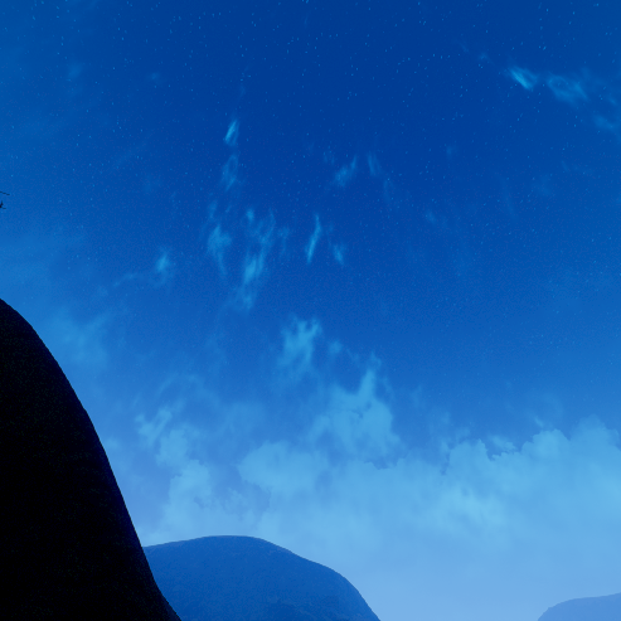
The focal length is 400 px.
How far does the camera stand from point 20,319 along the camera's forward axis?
39.7 ft

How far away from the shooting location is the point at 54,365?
39.1ft

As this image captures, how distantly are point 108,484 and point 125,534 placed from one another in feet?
5.03

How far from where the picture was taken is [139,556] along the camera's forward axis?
8.45m

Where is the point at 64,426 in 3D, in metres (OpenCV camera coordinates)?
(-6.24, 3.02, 10.22)

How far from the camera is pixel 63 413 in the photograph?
10533 mm

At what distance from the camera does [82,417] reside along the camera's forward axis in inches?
429

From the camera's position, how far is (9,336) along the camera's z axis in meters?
11.2

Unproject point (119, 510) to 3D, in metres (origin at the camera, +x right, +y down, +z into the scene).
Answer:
(-4.35, 4.62, 9.04)

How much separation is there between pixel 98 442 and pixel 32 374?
2.55 meters

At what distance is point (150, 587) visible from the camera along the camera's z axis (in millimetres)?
8065

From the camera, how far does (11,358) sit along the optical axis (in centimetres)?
1069

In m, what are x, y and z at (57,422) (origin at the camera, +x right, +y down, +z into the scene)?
(-6.40, 2.90, 10.17)

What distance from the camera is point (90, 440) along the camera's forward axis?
10337 millimetres
